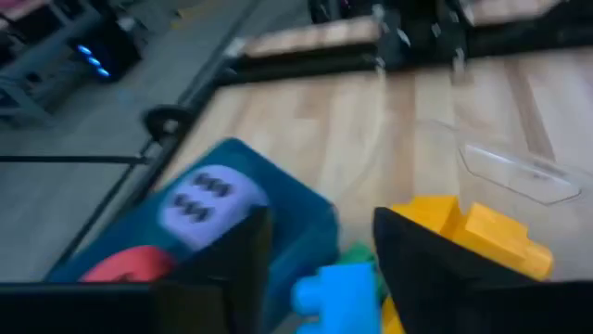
Give me the depth of the spot at pixel (468,41). Answer in a sentence.
Answer: Its depth is about 41.3 centimeters.
How much larger is the depth of the spot at pixel (369,54) than that of the spot at pixel (181,197)? Tell me briefly.
Answer: Looks like 19.4 centimeters.
Let me know the depth of the spot at pixel (109,58). Tell me briefly.
Answer: 309.3 centimeters, roughly.
How much distance separates the camera from the spot at pixel (86,229)? Answer in a sentence.
Answer: It's 180.2 centimeters away.
